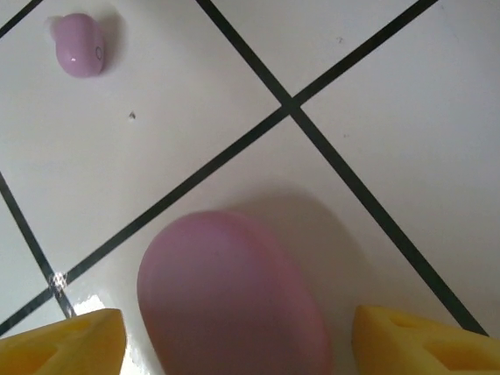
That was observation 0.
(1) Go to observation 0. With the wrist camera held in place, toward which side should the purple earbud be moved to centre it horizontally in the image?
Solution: right
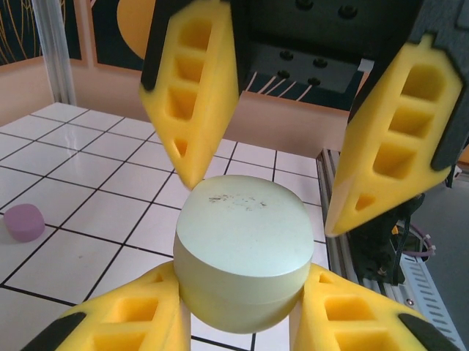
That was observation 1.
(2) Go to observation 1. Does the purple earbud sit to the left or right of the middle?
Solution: left
